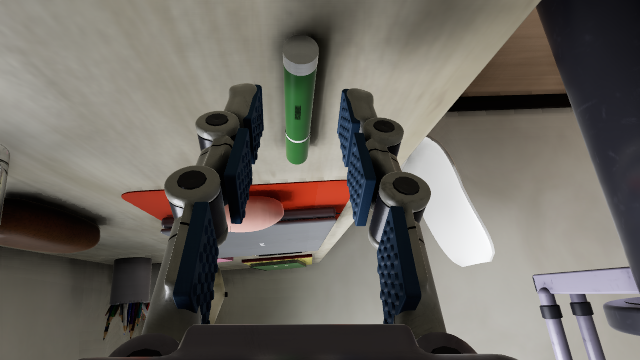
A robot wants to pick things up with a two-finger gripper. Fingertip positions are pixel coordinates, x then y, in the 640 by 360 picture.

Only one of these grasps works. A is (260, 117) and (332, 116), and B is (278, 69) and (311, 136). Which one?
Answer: A

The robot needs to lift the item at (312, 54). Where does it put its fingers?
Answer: [[266, 110], [327, 108]]

